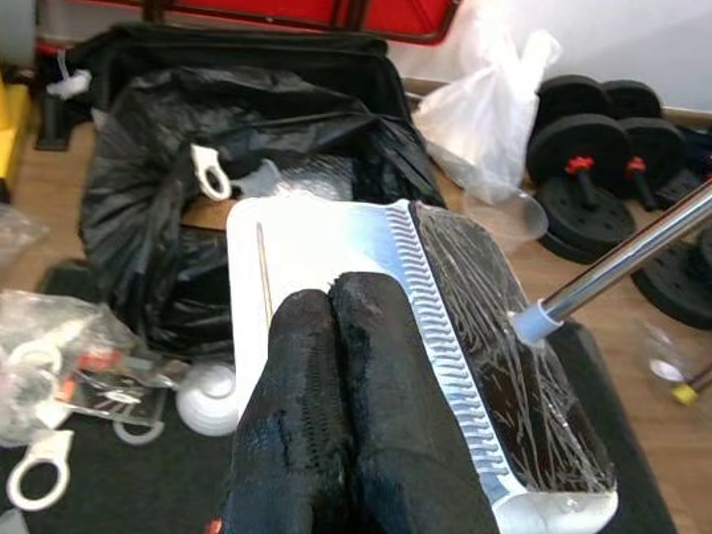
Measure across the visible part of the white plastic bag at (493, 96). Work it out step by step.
True span ≈ 29.4 cm
Edges: (453, 179), (517, 48)
Span in the image = √((517 - 453)² + (179 - 48)²) = 146 px
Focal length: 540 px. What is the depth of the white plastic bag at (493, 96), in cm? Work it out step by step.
Distance from the camera = focal length × true span / span in the image = 540 × 29.4 / 146 = 108.7 cm
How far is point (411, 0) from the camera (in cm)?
110.9
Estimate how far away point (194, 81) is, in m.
0.835
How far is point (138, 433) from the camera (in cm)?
69.4
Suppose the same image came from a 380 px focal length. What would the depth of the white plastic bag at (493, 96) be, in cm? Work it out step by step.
Distance from the camera = focal length × true span / span in the image = 380 × 29.4 / 146 = 76.5 cm
